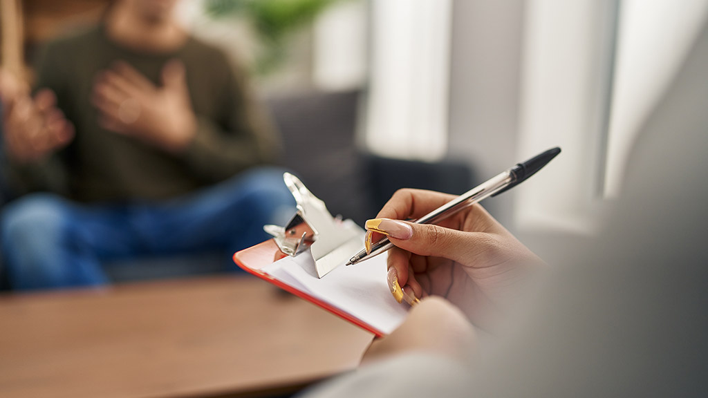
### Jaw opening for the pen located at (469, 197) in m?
0.008

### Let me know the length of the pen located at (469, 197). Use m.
0.151

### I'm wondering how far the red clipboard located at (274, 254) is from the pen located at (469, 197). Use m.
0.125

